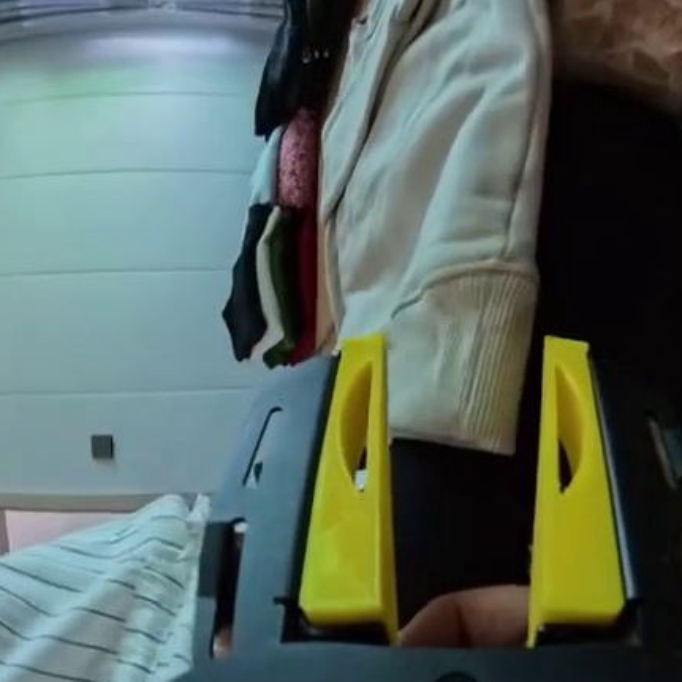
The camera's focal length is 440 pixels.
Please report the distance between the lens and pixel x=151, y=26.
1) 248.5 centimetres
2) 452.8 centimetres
1) 248.5 centimetres
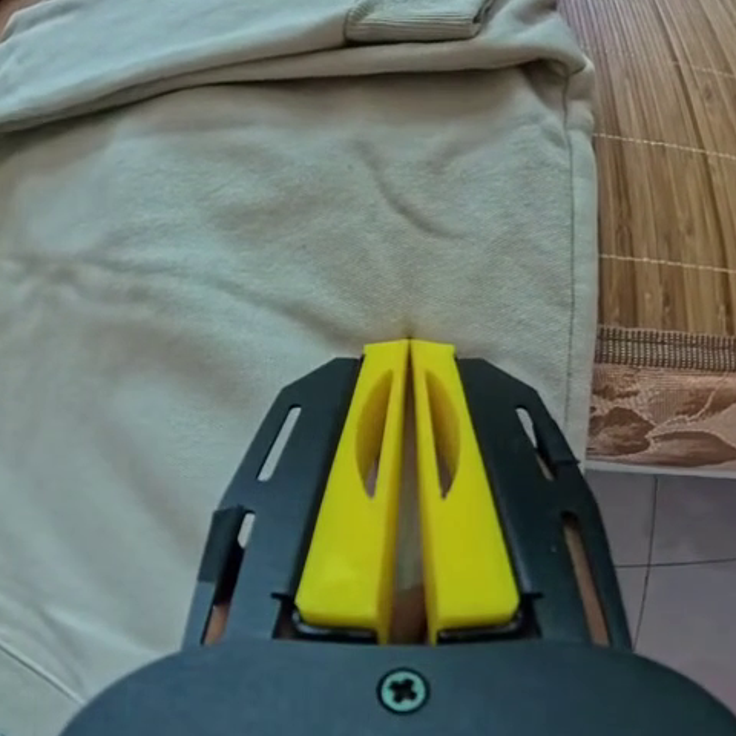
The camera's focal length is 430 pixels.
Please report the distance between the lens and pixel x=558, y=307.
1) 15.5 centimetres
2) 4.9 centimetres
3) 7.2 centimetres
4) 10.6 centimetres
1) 15.5 centimetres
